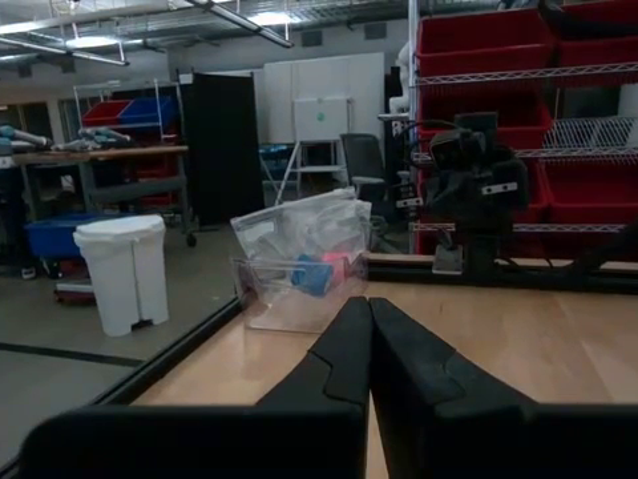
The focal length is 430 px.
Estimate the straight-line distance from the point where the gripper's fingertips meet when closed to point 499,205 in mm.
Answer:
488

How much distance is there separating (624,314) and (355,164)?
272.7 centimetres

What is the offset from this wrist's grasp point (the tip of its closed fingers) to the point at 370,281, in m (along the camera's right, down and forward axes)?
(0.081, 0.056, 0.675)

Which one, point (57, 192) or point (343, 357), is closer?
point (343, 357)

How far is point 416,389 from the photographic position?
6.4 cm

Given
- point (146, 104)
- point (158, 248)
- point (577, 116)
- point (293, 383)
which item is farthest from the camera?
point (146, 104)

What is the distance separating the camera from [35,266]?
352.7cm

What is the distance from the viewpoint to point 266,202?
5279mm

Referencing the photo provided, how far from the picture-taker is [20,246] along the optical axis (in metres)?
3.461

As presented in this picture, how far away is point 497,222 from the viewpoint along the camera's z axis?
688 millimetres

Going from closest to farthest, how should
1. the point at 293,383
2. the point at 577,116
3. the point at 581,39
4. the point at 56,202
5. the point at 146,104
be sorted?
the point at 293,383, the point at 581,39, the point at 577,116, the point at 56,202, the point at 146,104

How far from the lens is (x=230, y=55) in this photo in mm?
5617

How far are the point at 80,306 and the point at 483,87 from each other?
2.723 meters

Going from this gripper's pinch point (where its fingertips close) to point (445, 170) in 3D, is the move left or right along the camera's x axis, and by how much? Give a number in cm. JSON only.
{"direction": "right", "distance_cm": 16.2}

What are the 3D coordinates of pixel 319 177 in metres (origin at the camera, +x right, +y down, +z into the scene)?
(0.011, -0.743, 5.209)

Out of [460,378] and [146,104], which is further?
[146,104]

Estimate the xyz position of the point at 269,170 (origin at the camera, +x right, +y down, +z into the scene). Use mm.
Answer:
(-602, -829, 5256)

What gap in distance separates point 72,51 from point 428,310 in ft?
21.168

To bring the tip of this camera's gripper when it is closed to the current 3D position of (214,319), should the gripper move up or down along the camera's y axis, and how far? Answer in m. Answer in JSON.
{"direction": "down", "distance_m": 0.094}

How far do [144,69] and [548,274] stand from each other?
247.31 inches

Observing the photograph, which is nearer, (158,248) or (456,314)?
(456,314)

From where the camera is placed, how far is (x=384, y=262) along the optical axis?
2.710 ft

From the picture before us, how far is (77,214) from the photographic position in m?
3.114

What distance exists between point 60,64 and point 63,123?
88.9 cm

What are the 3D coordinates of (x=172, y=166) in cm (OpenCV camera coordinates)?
(-144.3, -71.2, 427.4)

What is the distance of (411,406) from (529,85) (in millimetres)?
2065

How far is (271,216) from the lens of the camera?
2.354ft
